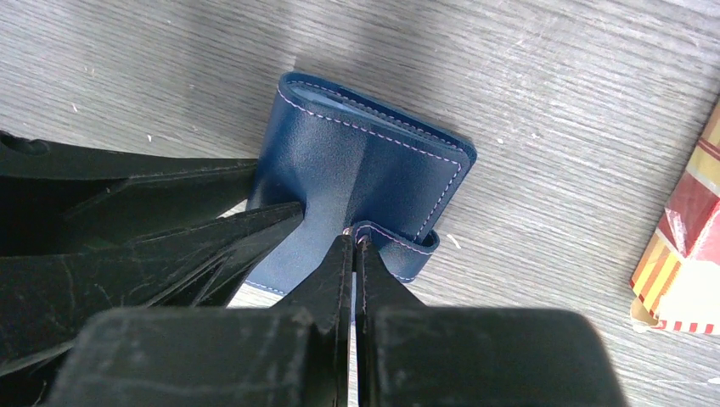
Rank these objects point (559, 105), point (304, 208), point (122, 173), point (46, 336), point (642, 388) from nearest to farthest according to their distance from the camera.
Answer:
point (46, 336)
point (122, 173)
point (559, 105)
point (304, 208)
point (642, 388)

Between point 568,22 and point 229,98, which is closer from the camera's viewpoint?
point 568,22

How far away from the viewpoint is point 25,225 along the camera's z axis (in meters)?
0.094

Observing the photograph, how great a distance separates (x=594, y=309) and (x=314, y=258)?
0.136 metres

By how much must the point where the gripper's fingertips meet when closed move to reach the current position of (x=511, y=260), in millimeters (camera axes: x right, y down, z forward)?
(71, 9, 18)

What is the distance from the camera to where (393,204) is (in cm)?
14.1

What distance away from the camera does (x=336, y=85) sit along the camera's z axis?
0.133 metres

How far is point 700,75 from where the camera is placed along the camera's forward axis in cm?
11.5

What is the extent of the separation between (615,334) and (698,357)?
42 millimetres

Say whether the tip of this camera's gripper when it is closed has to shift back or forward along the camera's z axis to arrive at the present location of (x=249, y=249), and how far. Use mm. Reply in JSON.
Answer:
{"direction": "back", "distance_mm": 21}

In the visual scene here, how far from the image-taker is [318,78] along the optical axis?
132mm

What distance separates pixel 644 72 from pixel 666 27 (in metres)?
0.013

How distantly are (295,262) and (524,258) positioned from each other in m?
0.104

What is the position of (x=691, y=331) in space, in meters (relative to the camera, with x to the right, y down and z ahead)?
(0.127, 0.049, 0.140)

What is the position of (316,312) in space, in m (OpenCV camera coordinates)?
(-0.010, 0.022, 0.076)

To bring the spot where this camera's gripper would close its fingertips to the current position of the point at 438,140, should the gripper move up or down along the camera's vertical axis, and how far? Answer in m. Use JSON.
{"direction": "up", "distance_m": 0.041}

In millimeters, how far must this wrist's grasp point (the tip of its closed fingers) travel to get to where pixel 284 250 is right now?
36

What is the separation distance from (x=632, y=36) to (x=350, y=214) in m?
0.110

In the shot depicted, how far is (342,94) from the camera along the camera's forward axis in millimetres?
134

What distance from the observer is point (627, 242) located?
151 mm

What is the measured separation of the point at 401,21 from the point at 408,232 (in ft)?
0.252

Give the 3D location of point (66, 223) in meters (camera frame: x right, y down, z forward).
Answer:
(-0.083, 0.005, 0.102)

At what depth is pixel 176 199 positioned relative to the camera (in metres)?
0.127

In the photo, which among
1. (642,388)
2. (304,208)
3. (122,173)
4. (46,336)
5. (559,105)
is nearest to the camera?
(46,336)

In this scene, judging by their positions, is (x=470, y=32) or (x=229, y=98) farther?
(x=229, y=98)

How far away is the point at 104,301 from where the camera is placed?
0.248ft
